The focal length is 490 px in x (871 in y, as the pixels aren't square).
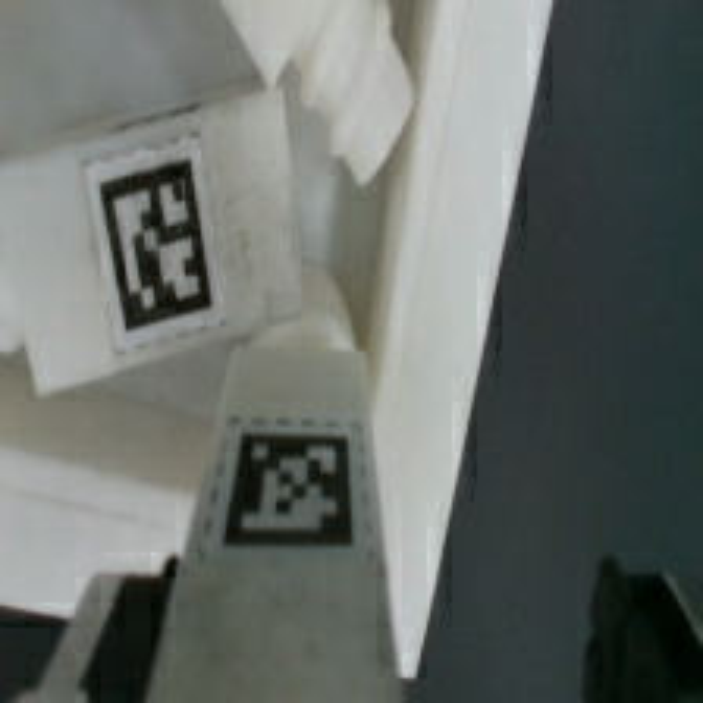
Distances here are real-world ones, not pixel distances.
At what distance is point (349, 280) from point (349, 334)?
2.0cm

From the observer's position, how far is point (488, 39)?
0.118m

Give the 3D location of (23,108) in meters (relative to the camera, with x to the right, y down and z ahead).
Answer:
(-0.090, -0.036, 0.133)

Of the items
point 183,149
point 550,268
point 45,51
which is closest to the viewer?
point 183,149

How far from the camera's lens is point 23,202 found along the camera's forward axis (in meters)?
0.109

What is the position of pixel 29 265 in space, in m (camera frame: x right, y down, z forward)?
(-0.073, -0.010, 0.112)

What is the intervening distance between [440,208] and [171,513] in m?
0.085

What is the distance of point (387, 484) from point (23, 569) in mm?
98

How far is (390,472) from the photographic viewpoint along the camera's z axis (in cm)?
13.8

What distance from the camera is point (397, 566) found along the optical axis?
0.145 meters

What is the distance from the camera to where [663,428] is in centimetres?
18.3

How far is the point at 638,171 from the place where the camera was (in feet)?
0.531

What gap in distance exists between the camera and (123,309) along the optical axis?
11.7 centimetres

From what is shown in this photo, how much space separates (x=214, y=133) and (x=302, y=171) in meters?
0.037

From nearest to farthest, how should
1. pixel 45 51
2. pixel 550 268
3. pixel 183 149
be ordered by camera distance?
1. pixel 183 149
2. pixel 45 51
3. pixel 550 268

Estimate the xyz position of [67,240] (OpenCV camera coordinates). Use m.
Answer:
(-0.065, -0.013, 0.112)

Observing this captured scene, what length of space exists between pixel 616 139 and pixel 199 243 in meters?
0.129

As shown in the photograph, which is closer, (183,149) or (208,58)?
(183,149)

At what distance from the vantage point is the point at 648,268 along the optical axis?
169mm

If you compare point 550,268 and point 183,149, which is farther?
point 550,268

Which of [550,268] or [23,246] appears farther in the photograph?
[550,268]

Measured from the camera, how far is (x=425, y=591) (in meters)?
0.149

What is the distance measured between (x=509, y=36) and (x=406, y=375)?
0.175ft
